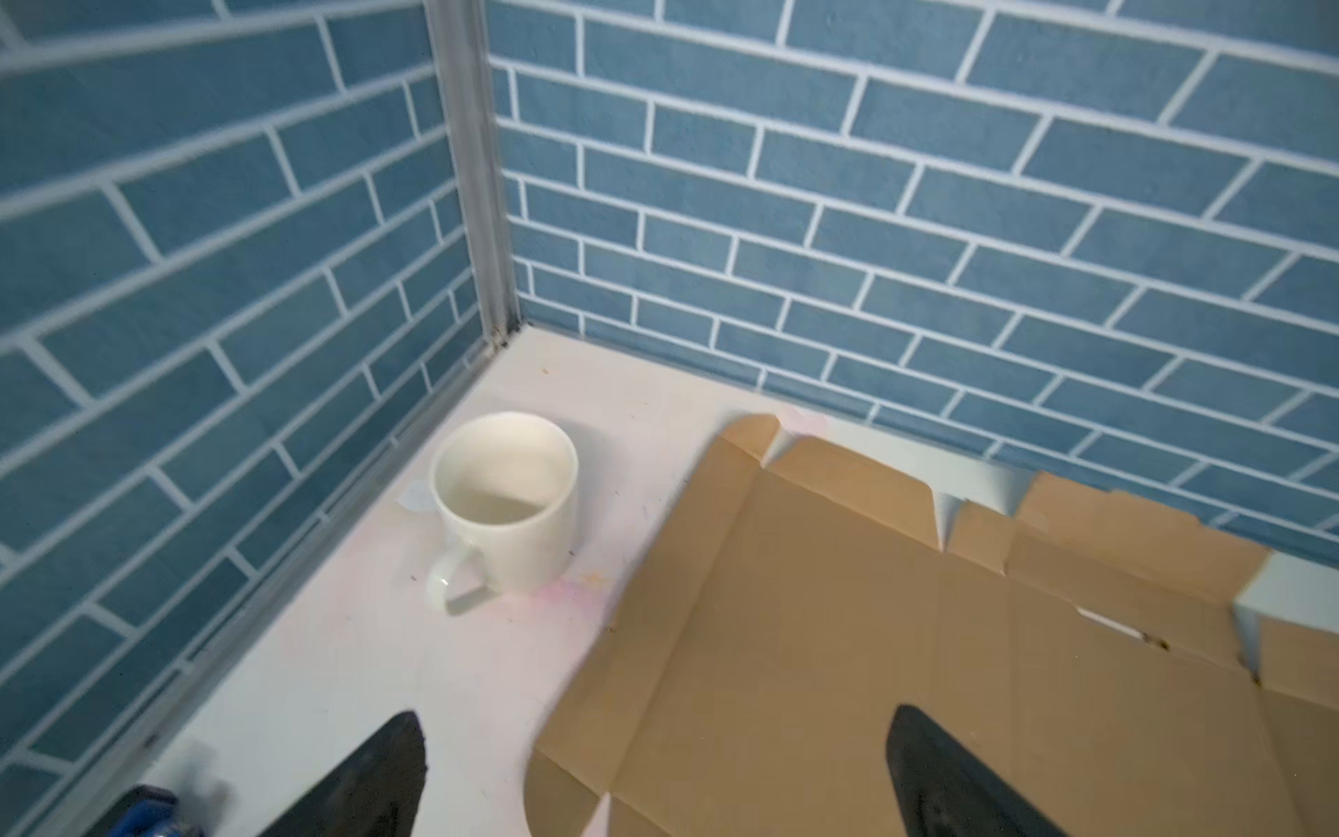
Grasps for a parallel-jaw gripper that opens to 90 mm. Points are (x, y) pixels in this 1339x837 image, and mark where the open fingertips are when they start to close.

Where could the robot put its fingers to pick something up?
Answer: [[433, 523], [587, 506]]

